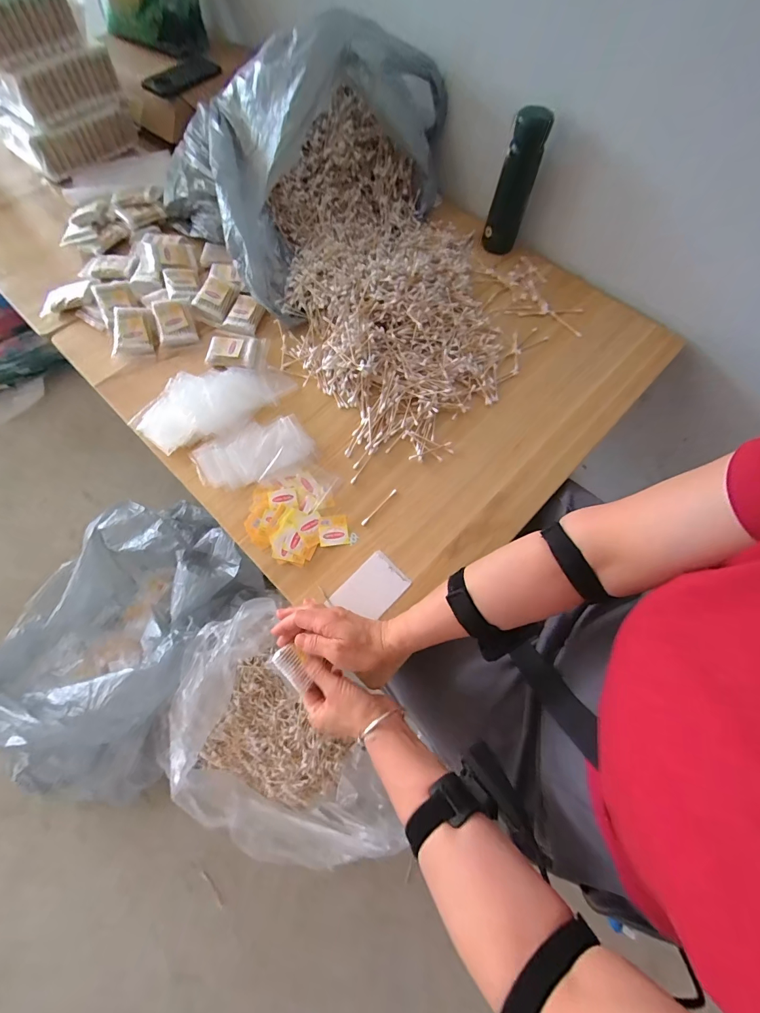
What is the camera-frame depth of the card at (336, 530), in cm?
50.6
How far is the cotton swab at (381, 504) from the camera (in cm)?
52.7
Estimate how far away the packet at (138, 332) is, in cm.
60.0
